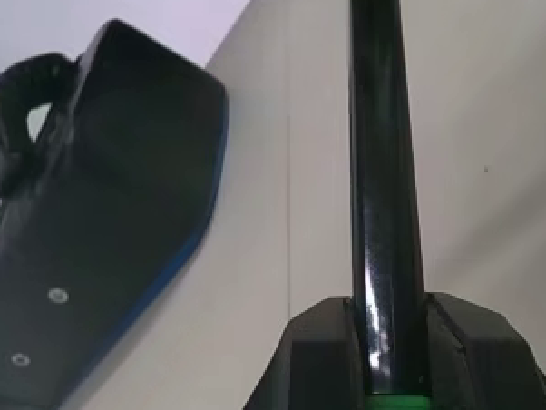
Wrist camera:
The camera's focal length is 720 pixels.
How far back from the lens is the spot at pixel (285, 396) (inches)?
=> about 2.8 in
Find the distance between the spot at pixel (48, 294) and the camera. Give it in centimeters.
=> about 52.5 cm
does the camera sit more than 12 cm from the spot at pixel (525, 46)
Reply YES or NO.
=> YES
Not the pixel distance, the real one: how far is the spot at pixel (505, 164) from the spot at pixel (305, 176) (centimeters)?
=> about 16.4 cm
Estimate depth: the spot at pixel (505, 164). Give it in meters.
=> about 0.240 m
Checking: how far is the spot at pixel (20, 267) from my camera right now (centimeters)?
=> about 50.7 cm
